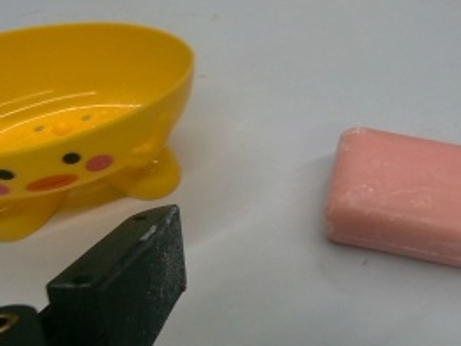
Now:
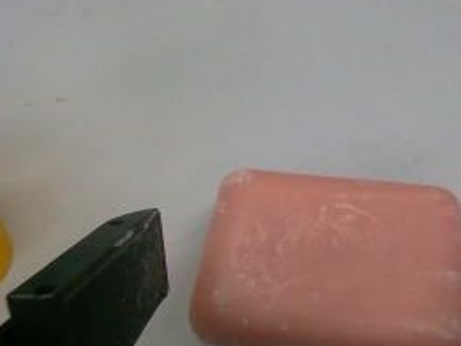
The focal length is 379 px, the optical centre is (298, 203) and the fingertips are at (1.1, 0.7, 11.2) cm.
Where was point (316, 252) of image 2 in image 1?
[412, 178]
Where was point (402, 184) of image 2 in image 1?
out of view
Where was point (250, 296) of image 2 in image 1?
[370, 197]
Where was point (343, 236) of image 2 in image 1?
[429, 171]
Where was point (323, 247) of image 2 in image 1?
[417, 175]
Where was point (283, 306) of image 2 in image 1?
[392, 205]
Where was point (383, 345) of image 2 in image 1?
[454, 236]
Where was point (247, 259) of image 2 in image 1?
[366, 177]
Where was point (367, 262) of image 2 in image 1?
[445, 187]
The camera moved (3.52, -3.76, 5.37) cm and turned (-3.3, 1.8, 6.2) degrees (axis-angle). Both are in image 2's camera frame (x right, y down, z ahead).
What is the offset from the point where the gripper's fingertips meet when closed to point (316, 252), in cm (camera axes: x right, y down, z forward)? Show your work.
In image 1: (412, 178)
Lens distortion: small
Without the rotation = (412, 178) rotated by (3.3, -1.8, -6.2) degrees = (395, 145)
Shift in y = 145 - 252 = -107 px
Pixels from centre = 145 - 203 = -58 px
Depth = (focal length · move down - pixels from centre · move ahead) / shift = (379 · (-3.76) - (-58) · 5.37) / (-107) = (-1425.04 - (-311.46)) / (-107) = -1113.58 / (-107) = 10.4 cm
Right of the camera = (x - centre x) · depth / focal length = (316 - 298) · 10.4 / 379 = 0.5 cm
Down from the camera = (y - centre y) · depth / focal length = (252 - 203) · 10.4 / 379 = 1.3 cm
From the fingertips = (right, down, depth) - fingertips = (0.5, 1.3, 10.4) - (1.1, 0.7, 11.2) = (-0.6, 0.6, -0.8) cm
If I closed now, would that point be between the fingertips? yes
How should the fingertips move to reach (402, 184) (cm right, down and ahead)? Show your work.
In image 1: out of view, so can't triangulate
Estimated depth ≈ 11.8 cm
Right of the camera = (x - centre x) · depth / focal length = (402 - 298) · 11.8 / 379 = 3.2 cm
Down from the camera = (y - centre y) · depth / focal length = (184 - 203) · 11.8 / 379 = -0.6 cm
From the fingertips = (right, down, depth) - fingertips = (3.2, -0.6, 11.8) - (1.1, 0.7, 11.2) = (2.1, -1.3, 0.6) cm
If I closed now, would that point be between the fingertips? maybe
